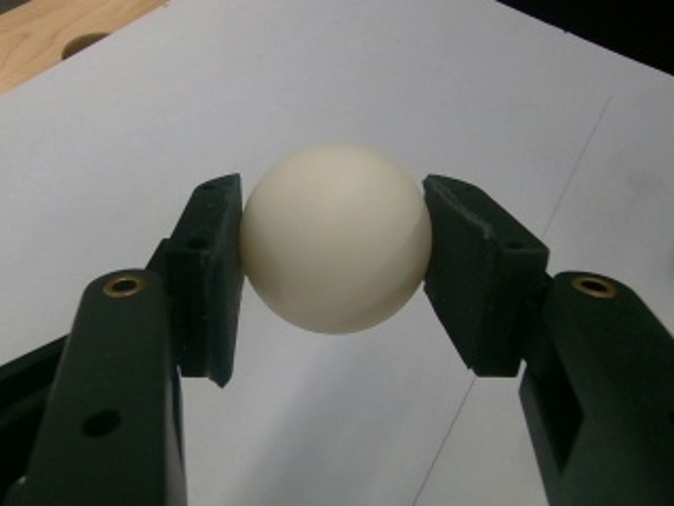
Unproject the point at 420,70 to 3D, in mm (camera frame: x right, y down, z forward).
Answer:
(59, -130, 331)

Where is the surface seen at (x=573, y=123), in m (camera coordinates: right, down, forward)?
(0.162, -0.089, 0.324)

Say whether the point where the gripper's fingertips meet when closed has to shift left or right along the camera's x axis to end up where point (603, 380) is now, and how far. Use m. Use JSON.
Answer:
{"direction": "right", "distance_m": 0.038}

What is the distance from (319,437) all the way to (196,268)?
128 mm

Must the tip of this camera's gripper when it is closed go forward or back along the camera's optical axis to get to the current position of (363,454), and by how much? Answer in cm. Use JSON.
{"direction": "forward", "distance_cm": 7.5}

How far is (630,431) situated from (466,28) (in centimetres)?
38.0

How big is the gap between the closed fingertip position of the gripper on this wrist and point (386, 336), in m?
0.12

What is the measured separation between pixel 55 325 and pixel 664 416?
0.21 meters

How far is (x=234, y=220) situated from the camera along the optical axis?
102mm

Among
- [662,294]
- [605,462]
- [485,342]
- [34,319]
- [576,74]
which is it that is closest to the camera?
[605,462]

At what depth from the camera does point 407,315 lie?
0.22 m

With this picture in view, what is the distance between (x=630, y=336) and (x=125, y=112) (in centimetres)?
27.3

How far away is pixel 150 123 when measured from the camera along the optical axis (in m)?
0.26

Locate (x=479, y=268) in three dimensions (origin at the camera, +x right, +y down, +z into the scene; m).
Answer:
(0.026, 0.003, 0.087)

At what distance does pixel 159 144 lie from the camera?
25.2 centimetres

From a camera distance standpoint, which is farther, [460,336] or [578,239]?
[578,239]

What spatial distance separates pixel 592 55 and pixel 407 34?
0.15m

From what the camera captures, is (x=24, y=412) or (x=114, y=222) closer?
(x=24, y=412)

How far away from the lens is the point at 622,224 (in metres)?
0.28

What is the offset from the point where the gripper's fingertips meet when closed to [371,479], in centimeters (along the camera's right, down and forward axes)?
(1.7, 9.3, 7.0)

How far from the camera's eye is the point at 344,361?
202 mm

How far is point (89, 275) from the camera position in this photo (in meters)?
0.20

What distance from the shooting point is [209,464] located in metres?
0.17

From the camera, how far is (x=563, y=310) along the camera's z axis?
0.07 meters

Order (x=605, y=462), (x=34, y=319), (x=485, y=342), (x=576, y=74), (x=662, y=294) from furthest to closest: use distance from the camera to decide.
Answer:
(x=576, y=74)
(x=662, y=294)
(x=34, y=319)
(x=485, y=342)
(x=605, y=462)

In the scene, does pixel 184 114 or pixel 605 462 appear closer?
pixel 605 462

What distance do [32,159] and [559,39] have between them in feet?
1.29
